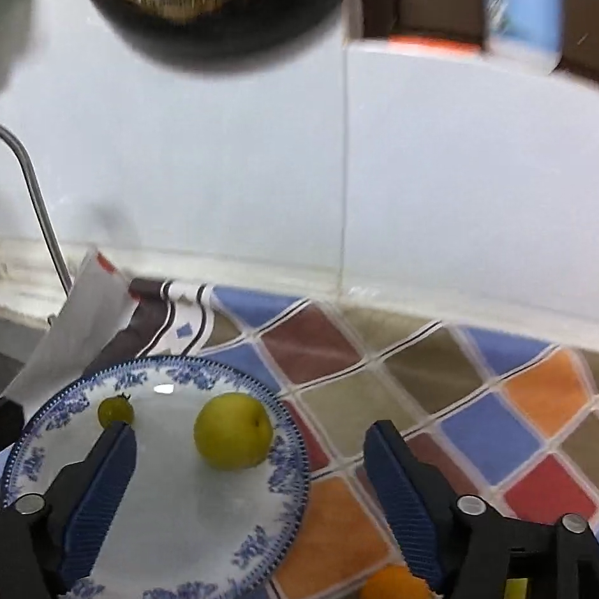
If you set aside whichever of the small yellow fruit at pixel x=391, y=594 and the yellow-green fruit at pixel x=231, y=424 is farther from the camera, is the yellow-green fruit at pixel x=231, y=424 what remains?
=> No.
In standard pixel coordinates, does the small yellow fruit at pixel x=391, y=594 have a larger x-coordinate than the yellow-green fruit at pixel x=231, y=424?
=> Yes.
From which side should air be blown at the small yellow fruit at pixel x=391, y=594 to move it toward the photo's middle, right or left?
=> Right.
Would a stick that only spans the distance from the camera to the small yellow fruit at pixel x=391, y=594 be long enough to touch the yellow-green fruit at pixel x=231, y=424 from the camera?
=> No.
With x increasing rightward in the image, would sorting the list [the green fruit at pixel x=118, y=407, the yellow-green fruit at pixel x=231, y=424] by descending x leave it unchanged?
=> No.
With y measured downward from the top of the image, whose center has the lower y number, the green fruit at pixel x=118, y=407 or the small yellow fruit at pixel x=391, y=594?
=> The green fruit.
